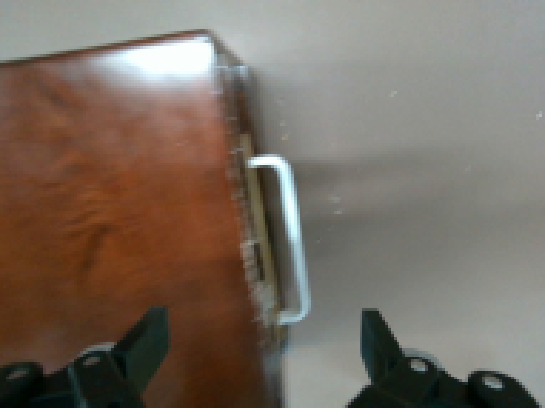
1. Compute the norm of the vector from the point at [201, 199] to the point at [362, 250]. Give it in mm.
304 mm
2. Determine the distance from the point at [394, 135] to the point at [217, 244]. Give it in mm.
288 mm
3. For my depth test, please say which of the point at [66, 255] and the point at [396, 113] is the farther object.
The point at [396, 113]
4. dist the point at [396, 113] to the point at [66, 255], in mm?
380 mm
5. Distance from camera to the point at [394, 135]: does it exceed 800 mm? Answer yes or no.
No
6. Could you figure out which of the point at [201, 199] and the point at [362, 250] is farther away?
The point at [362, 250]
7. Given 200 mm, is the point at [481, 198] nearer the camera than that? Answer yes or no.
No
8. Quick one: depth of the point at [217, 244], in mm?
241 mm
